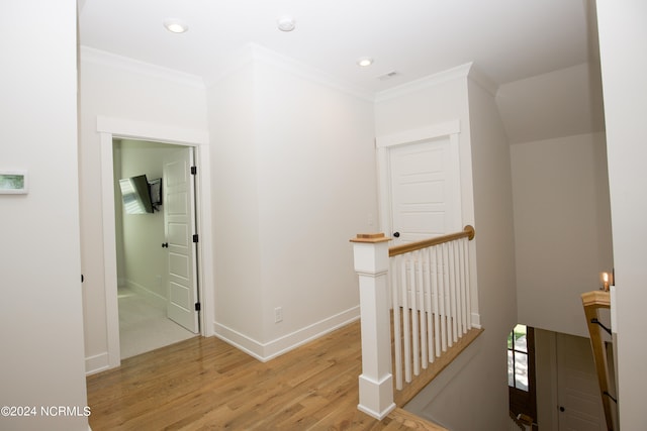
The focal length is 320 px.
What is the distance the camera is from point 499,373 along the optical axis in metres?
3.73

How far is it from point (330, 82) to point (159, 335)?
328 centimetres

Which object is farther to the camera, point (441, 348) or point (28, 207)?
point (441, 348)

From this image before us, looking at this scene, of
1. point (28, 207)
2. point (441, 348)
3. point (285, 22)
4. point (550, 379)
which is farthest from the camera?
point (550, 379)

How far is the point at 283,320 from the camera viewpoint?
289 cm

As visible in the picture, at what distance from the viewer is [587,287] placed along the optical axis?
4.07m

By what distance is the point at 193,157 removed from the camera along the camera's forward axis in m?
3.31

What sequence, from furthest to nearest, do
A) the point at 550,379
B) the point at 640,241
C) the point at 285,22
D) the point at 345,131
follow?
the point at 550,379
the point at 345,131
the point at 285,22
the point at 640,241

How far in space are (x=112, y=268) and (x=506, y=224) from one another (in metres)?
4.58

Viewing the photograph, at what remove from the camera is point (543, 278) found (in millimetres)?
4336

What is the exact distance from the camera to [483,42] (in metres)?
2.84

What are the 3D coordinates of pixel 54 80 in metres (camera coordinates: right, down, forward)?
(-1.26, -0.63, 1.47)

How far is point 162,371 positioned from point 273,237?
1414 mm

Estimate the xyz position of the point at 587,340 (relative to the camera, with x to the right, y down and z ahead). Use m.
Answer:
(4.38, 2.07, 5.23)

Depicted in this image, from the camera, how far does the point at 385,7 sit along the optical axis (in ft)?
7.53

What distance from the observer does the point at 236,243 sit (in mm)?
3000

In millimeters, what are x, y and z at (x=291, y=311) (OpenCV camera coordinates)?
(-299, 900, 2963)

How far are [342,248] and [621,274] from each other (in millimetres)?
2480

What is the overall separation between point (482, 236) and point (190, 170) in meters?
3.23

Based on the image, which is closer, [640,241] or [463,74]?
[640,241]

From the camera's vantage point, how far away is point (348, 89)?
3.62m

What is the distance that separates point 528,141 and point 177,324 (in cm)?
515
